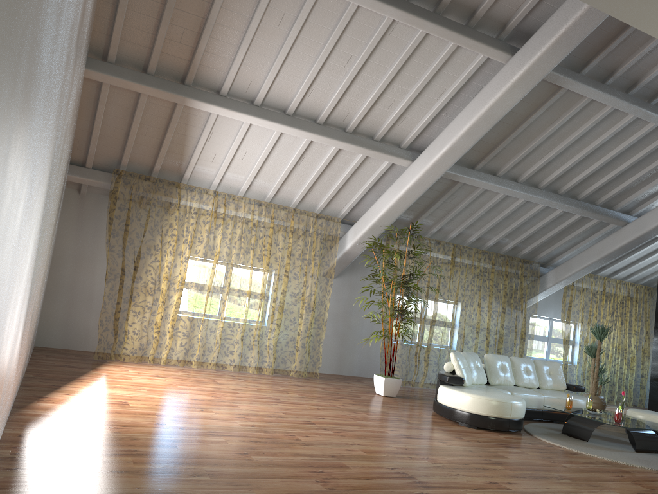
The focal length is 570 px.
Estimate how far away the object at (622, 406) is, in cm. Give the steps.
Edges: (623, 390), (619, 421)
Real size ≈ 36.7 cm
Size in pixels = √((623 - 619)² + (421 - 390)²) = 31 px
Depth = focal length · real size / size in pixels = 570 · 36.7 / 31 = 674.8 cm
